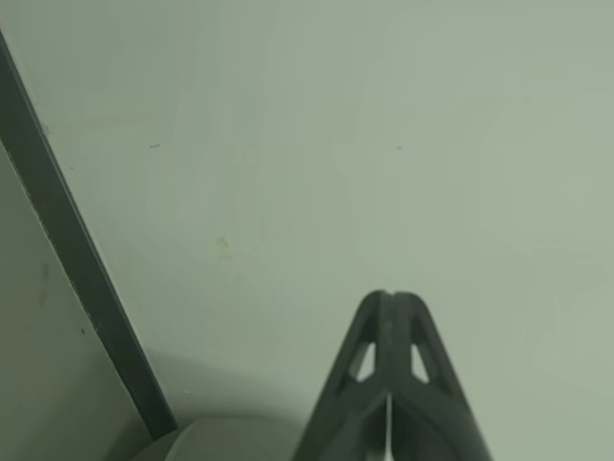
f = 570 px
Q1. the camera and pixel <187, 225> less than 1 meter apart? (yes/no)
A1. Yes

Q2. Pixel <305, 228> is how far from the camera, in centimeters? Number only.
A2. 61.3

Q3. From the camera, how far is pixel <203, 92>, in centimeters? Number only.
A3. 56.8

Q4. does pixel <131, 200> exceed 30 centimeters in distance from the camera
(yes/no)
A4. Yes

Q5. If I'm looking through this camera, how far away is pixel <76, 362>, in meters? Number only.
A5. 0.731

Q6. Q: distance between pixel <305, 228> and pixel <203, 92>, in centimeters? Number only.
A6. 16.7

